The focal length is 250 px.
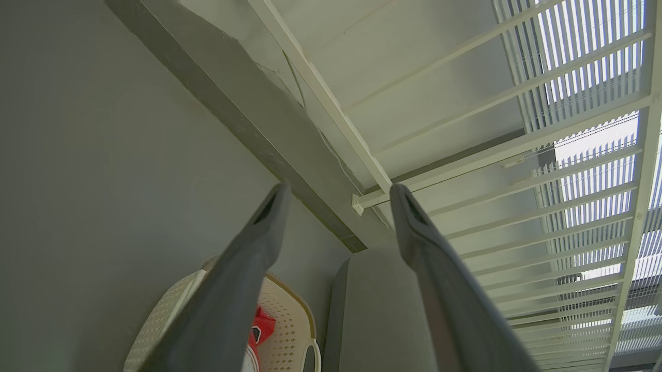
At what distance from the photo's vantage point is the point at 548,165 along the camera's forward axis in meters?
0.900

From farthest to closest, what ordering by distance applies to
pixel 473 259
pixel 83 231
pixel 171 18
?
pixel 473 259 → pixel 171 18 → pixel 83 231

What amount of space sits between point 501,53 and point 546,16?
167mm

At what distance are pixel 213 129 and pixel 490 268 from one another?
1403 millimetres

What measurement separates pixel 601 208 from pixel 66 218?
159.7 cm

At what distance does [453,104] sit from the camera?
37.73 inches

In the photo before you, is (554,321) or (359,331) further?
(554,321)

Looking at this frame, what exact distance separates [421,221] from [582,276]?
173.9 centimetres

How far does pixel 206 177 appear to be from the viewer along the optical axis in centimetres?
57.4

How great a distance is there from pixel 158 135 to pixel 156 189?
0.121 m

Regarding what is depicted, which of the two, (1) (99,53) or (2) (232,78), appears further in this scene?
(2) (232,78)

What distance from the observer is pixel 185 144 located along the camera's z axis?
56.1cm

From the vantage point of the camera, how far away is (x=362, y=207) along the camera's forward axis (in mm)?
1030

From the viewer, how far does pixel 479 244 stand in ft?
3.877

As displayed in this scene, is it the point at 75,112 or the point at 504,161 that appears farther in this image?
the point at 504,161

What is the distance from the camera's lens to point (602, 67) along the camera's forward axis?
707mm

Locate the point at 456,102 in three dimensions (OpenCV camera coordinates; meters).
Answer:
(0.484, -0.290, 0.952)

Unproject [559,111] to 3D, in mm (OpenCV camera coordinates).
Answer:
(747, -217, 785)

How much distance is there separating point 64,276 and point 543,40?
117.1 cm

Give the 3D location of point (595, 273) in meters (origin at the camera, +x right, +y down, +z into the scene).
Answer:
(1.326, 0.476, 1.171)

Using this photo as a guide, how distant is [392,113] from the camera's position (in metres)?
1.010

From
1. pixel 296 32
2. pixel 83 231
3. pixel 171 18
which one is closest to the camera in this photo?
pixel 83 231

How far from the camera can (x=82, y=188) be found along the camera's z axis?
374mm
